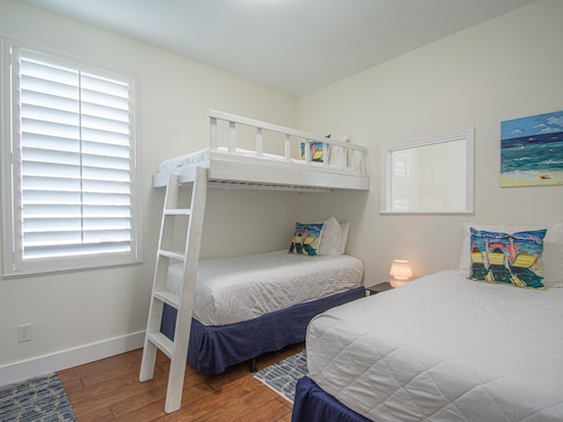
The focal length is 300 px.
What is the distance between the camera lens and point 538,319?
136 cm

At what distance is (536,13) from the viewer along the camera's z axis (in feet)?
7.24

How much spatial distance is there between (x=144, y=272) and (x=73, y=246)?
1.94ft

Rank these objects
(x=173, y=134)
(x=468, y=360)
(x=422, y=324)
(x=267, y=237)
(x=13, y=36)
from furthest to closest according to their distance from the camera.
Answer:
(x=267, y=237), (x=173, y=134), (x=13, y=36), (x=422, y=324), (x=468, y=360)

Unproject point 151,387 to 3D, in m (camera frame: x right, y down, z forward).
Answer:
(-0.86, 1.16, 1.90)

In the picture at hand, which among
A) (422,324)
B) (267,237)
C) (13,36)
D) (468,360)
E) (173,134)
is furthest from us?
(267,237)

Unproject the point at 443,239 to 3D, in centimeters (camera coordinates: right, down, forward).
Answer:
(139, 25, 264)

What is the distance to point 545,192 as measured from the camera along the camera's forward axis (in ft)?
7.15

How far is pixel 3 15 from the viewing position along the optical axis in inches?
75.0

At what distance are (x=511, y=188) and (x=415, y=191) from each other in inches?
41.9

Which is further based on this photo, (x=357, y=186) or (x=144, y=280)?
(x=357, y=186)

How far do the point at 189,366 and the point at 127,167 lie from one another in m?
1.67

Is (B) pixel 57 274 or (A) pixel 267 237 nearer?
(B) pixel 57 274

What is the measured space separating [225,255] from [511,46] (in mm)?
2977

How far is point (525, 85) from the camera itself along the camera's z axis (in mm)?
2252

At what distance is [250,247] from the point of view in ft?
11.1

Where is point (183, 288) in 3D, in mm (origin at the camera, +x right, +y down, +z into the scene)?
(-587, 462, 1734)

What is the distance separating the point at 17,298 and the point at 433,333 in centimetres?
253

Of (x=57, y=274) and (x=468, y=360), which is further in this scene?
(x=57, y=274)

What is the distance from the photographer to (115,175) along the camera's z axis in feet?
7.76

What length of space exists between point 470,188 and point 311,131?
189 cm

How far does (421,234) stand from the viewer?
2778mm

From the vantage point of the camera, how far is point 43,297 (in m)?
2.04
